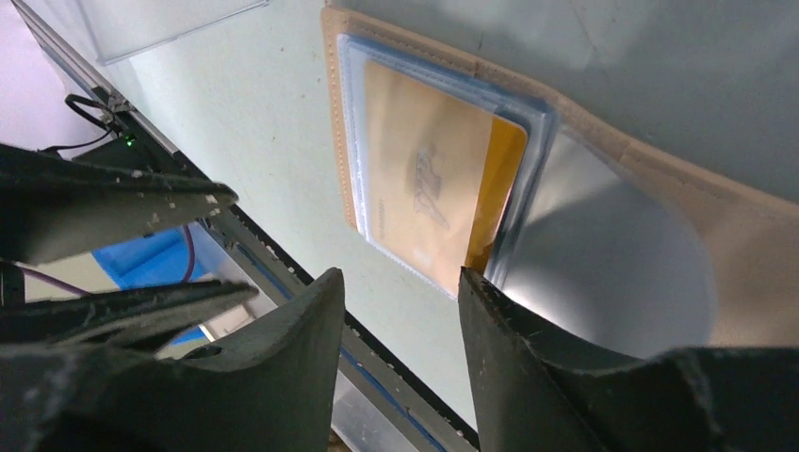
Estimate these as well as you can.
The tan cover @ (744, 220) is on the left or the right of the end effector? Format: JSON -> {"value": "right"}
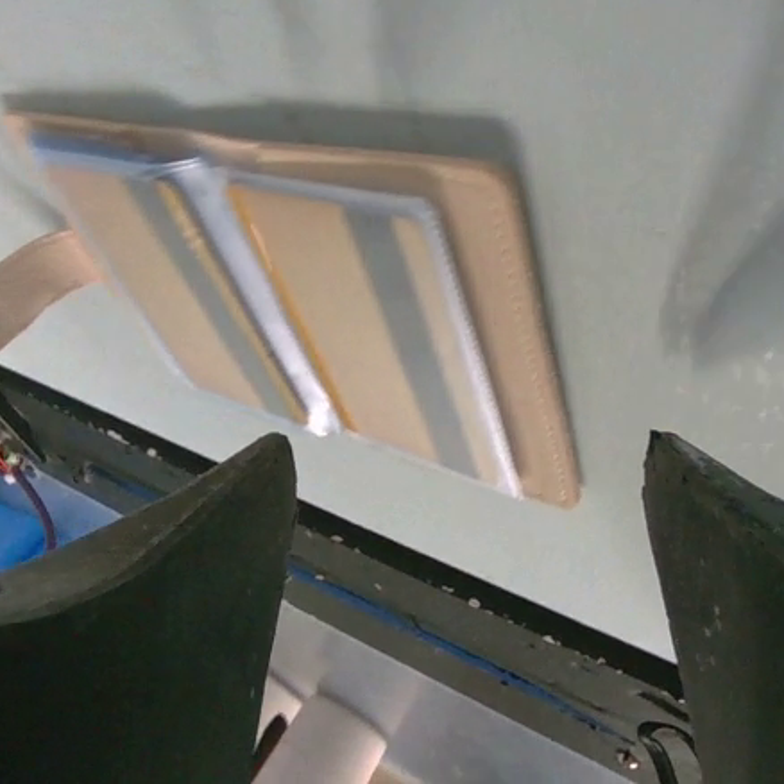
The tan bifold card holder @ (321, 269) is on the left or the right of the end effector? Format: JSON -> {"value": "left"}
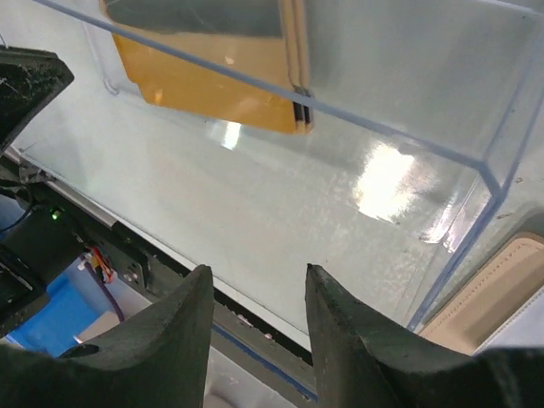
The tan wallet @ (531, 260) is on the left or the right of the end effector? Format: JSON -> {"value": "right"}
